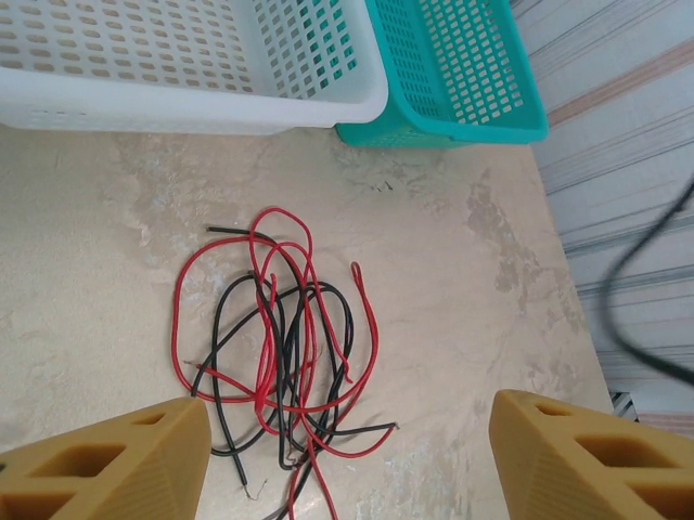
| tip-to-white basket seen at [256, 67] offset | 7.7 cm left, then 6.0 cm up, then 32.6 cm forward. |
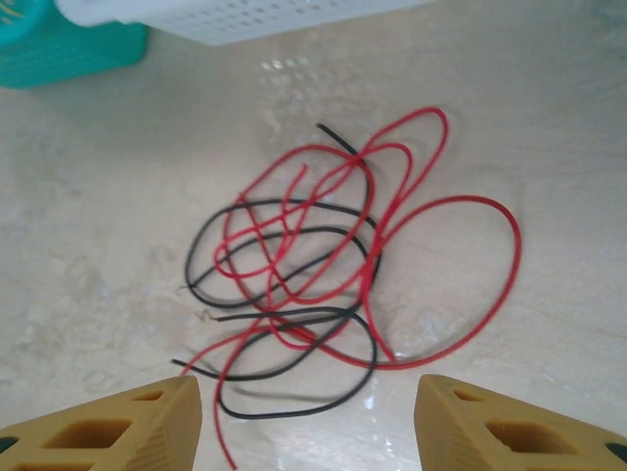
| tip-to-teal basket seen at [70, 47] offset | 18.4 cm left, then 6.9 cm up, then 27.4 cm forward. |
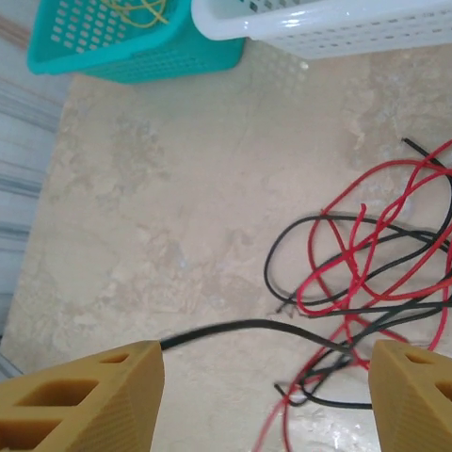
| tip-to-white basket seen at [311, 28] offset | 2.4 cm right, then 7.7 cm up, then 17.5 cm forward. |
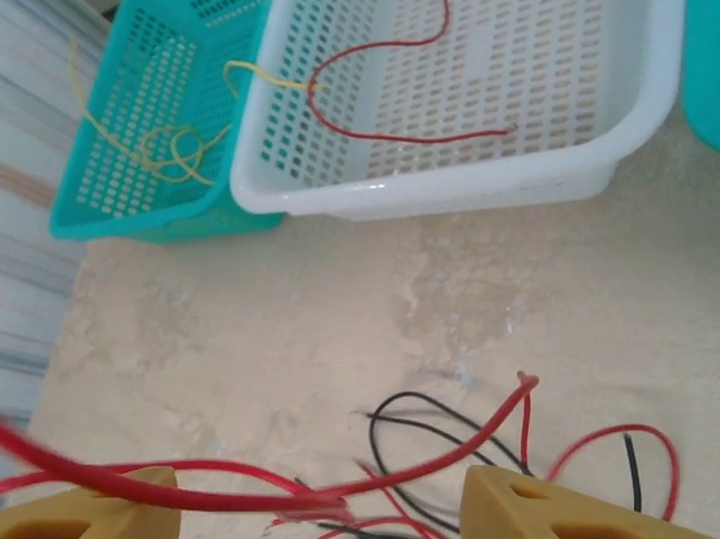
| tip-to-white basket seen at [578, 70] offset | 17.3 cm right, then 5.9 cm up, then 31.3 cm forward. |
